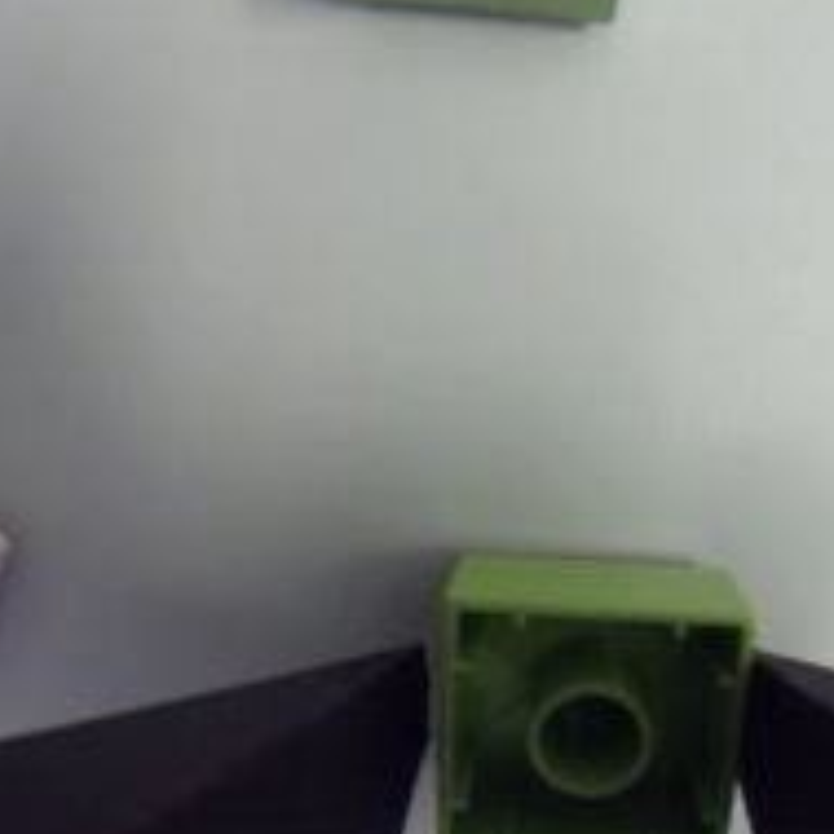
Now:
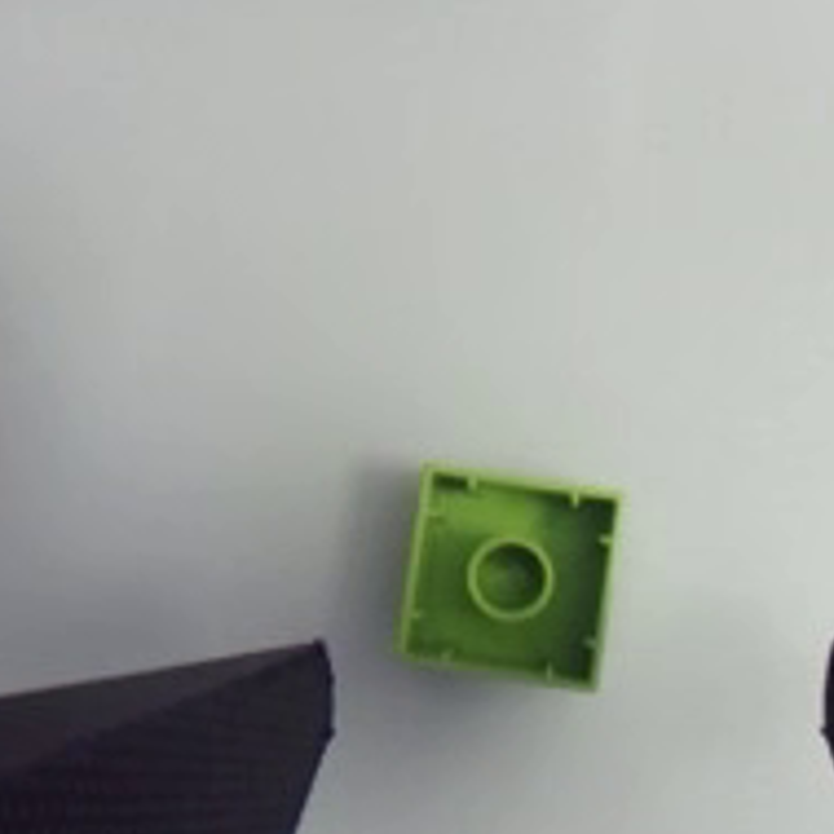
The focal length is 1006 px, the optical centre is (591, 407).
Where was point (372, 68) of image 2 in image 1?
out of view
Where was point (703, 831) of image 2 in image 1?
[781, 272]
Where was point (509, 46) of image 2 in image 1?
out of view
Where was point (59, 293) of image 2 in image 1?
out of view
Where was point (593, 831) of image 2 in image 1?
[616, 268]
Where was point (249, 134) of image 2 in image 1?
out of view
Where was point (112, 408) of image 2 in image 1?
out of view
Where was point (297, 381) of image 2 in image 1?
out of view
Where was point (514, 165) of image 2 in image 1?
out of view
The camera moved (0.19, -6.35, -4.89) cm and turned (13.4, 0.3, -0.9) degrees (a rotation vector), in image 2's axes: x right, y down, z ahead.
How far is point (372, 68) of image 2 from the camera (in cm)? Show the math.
Match in image 1: out of view, so can't triangulate
Depth ≈ 18.6 cm
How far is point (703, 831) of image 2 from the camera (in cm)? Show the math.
Match in image 1: (781, 272)
Lens distortion: too large to triangulate
Depth ≈ 16.7 cm
